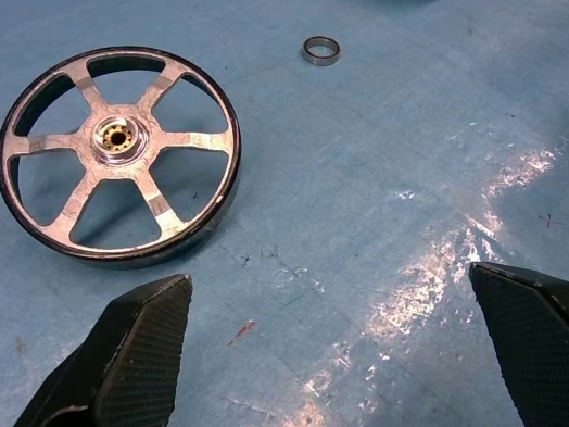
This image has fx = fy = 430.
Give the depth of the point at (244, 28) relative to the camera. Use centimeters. 22.2
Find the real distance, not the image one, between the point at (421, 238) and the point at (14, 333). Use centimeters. 14.3
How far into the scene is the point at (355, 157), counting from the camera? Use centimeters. 18.1
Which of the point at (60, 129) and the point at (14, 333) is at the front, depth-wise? point at (14, 333)
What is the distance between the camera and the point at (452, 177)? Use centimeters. 17.9
